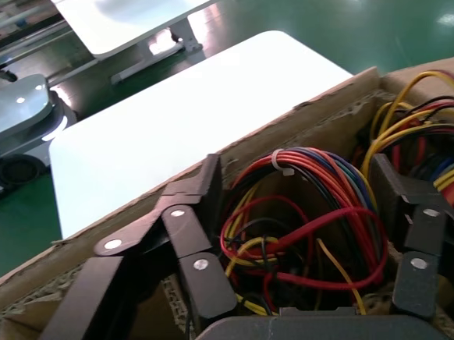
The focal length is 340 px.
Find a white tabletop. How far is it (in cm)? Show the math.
Pixel: (173, 121)
Endpoints: (54, 190), (307, 47)
Apparent size = √((307 − 54)² + (190 − 47)²) = 291 px
Real size ≈ 59.3 cm
Distance from the camera = focal length × real size ÷ apparent size = 340 × 59.3 ÷ 291 = 69.3 cm
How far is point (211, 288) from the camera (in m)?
0.09
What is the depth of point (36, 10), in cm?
175.4
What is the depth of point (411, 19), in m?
1.95
